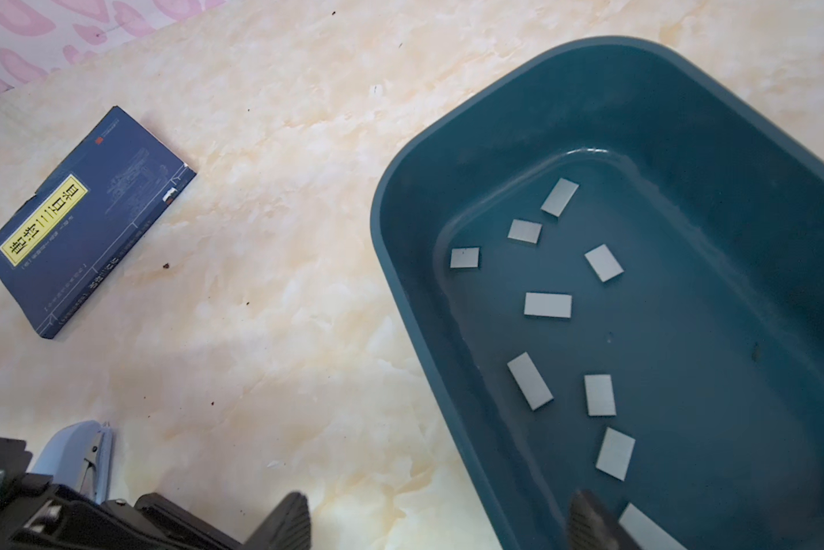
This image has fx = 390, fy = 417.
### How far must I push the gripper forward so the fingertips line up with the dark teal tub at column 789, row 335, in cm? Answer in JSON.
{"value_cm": 8.6}

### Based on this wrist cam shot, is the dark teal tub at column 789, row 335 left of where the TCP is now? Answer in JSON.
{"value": false}

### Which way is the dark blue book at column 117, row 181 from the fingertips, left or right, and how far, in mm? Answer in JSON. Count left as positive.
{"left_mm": 303}

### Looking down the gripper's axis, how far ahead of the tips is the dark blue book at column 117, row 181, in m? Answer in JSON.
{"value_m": 0.322}

